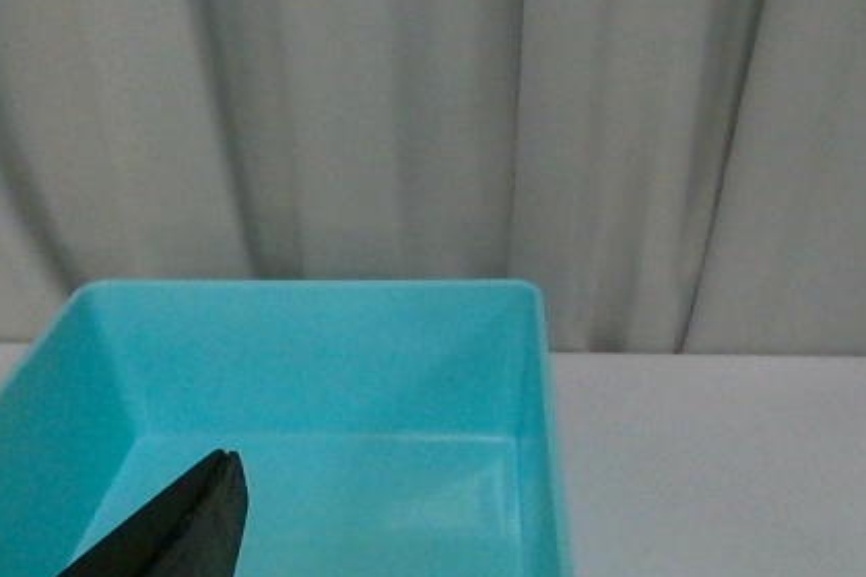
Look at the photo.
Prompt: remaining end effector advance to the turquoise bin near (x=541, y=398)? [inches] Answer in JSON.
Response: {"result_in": 8.2}

